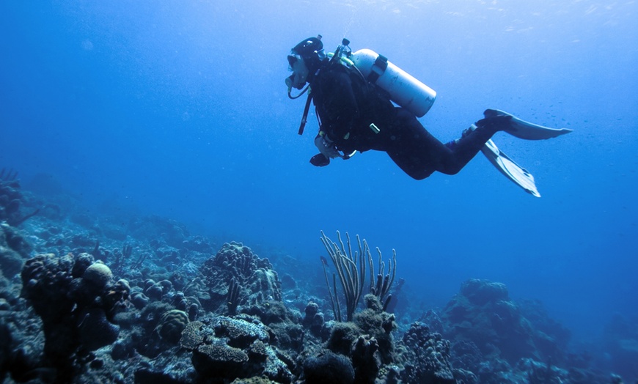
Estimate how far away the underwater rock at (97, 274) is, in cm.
315.2
